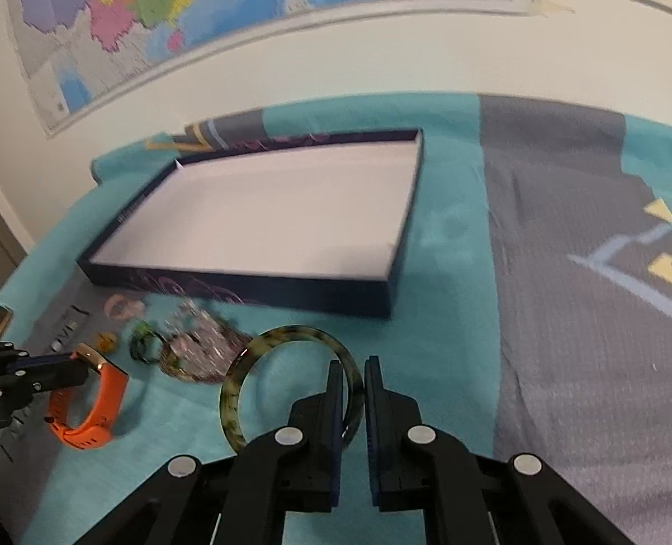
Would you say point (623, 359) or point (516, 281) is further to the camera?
point (516, 281)

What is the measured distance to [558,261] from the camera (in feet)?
0.589

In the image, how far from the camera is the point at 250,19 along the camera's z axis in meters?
0.315

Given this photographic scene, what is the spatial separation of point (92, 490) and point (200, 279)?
0.506 feet

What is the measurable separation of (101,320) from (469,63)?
42.3 centimetres

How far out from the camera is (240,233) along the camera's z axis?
0.886 feet

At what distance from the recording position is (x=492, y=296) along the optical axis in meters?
0.176

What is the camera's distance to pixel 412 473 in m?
0.065

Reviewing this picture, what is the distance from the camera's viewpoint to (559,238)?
0.192 metres

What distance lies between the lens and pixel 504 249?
0.650 feet

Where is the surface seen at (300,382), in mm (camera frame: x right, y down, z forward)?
(-18, 55, 165)

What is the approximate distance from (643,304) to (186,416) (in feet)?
0.887

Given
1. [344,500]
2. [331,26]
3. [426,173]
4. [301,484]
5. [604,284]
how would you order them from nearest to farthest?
[301,484] < [344,500] < [604,284] < [426,173] < [331,26]

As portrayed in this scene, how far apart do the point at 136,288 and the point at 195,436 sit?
15.2cm

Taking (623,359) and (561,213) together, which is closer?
(623,359)

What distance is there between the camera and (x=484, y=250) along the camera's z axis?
201mm

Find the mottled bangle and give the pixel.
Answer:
(236, 385)

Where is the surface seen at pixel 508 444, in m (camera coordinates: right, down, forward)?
(0.072, 0.072, 0.118)
